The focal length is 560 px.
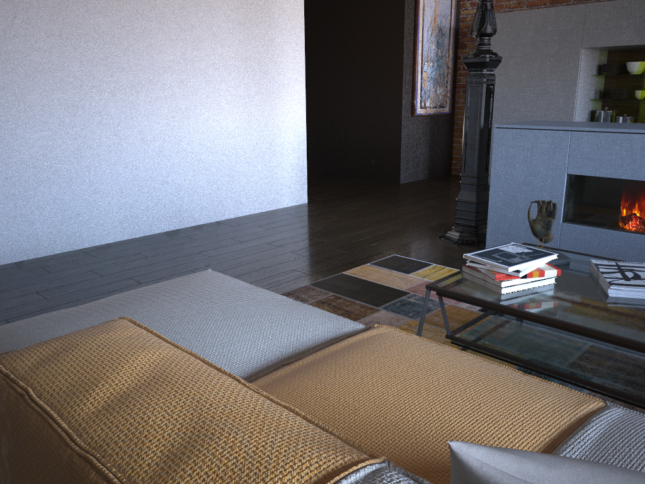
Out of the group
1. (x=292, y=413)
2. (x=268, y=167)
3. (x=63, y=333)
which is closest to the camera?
(x=292, y=413)

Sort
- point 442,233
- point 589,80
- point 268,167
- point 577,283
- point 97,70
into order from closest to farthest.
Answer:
point 577,283
point 97,70
point 442,233
point 268,167
point 589,80

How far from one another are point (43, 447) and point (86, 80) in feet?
11.5

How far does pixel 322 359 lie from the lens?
4.71 ft

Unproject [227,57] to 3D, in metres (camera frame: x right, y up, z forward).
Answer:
(-0.77, 1.53, 4.53)

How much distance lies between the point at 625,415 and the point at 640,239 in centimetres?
221

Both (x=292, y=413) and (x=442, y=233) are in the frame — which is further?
(x=442, y=233)

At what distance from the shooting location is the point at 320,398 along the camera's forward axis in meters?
1.23

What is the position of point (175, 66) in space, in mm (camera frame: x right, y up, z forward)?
(-1110, 1351, 4214)

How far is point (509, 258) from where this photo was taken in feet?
6.22

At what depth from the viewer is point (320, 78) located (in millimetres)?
7066

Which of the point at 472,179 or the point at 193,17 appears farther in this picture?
the point at 193,17

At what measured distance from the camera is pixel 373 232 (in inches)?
170

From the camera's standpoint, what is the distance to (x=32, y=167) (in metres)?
3.62

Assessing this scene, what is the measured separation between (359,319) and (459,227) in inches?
66.8

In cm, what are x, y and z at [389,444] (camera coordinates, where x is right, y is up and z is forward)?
(13, -38, 107)

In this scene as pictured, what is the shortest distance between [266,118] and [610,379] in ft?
12.5

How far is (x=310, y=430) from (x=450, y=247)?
10.8ft

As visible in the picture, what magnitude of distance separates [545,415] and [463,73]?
20.8ft

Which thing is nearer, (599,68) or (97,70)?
(97,70)

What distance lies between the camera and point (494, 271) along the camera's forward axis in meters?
1.85

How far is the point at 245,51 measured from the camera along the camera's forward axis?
15.2 feet

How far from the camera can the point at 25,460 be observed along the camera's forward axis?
81cm
